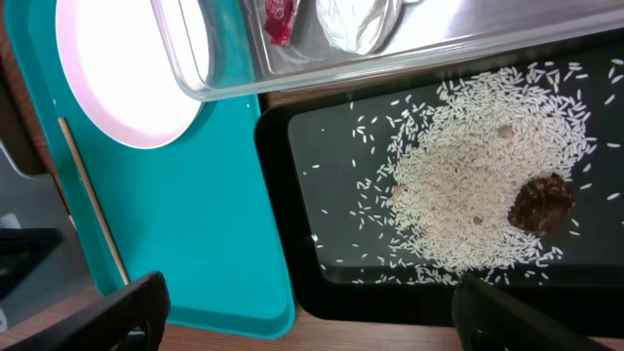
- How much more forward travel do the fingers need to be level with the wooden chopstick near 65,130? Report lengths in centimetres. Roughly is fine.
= 30
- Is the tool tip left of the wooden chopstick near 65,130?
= nope
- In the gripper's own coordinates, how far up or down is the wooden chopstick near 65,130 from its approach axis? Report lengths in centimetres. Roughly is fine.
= down by 4
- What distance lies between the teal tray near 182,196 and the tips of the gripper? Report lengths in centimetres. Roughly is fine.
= 29
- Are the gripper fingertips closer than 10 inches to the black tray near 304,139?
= yep
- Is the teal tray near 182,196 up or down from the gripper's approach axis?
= down
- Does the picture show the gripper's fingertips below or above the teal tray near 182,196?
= below
